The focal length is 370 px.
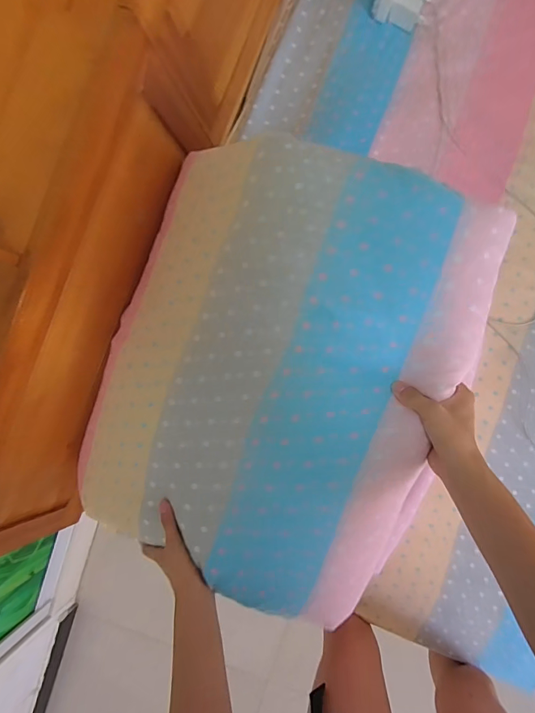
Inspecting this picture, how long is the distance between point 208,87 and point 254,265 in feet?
1.25

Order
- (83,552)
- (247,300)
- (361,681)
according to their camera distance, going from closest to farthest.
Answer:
1. (247,300)
2. (361,681)
3. (83,552)

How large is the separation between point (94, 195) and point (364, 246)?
1.167 feet

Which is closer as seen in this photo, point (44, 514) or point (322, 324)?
point (322, 324)

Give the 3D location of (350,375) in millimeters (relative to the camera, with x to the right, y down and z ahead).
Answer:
(95, 23, 414)

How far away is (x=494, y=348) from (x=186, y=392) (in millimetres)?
577

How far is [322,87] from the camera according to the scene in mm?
748

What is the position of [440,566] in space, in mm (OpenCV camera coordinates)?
(337, 408, 672)

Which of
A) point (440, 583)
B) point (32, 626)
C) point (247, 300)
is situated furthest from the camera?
point (32, 626)

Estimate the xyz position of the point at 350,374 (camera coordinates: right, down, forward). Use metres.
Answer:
(0.095, 0.022, 0.414)

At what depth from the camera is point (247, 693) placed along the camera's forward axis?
115.0cm

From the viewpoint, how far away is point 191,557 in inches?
18.52

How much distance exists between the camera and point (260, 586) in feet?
1.44

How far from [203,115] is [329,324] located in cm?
46.2

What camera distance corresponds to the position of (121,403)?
1.803 feet

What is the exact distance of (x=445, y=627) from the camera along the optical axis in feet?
2.23

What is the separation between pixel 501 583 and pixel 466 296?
287 millimetres

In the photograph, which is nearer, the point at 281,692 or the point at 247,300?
the point at 247,300

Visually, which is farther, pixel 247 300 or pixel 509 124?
pixel 509 124

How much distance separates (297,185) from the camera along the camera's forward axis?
0.45 m

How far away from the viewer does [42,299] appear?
49.8cm

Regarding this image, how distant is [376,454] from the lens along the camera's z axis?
397 mm

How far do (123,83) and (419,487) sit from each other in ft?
2.28
